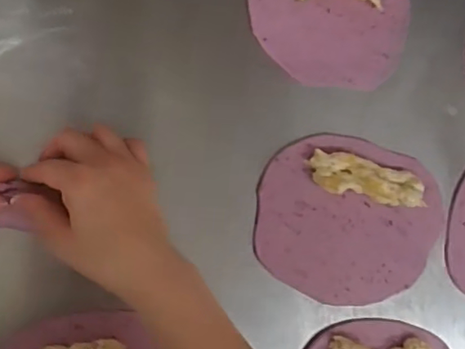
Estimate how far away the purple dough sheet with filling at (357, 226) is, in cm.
45.8
